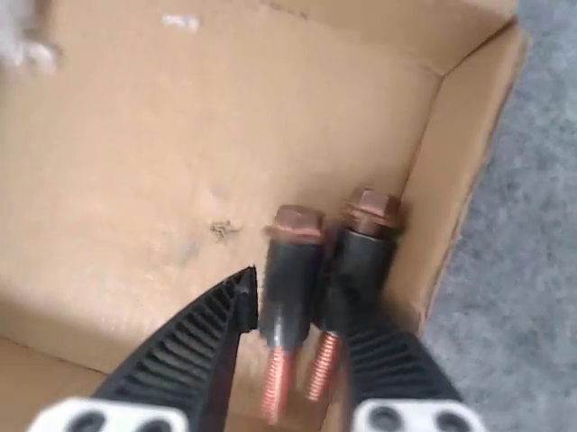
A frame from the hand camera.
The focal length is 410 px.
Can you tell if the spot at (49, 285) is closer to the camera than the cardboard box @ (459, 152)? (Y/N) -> N
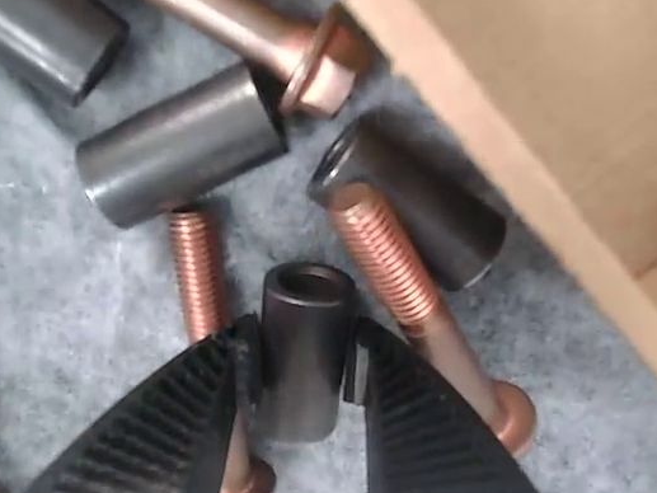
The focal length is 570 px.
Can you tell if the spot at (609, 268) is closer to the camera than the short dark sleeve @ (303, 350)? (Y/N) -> Y
